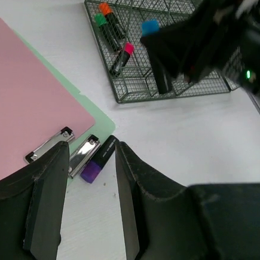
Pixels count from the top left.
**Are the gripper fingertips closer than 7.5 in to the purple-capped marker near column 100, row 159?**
no

